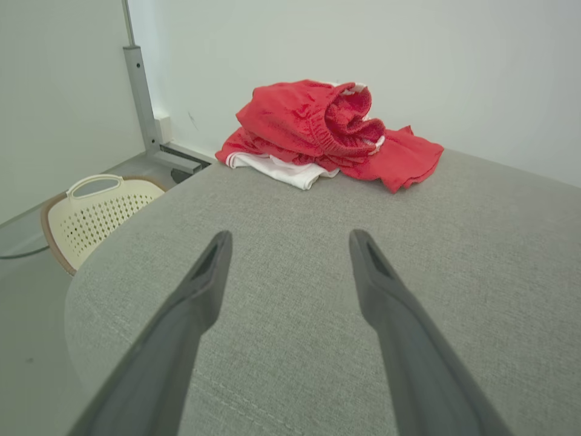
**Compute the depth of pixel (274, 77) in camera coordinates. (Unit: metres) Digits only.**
0.75

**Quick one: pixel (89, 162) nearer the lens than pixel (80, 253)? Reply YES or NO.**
NO

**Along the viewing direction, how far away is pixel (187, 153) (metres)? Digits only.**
1.02

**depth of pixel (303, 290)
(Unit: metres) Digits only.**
0.24

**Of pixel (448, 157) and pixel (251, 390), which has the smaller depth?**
pixel (251, 390)

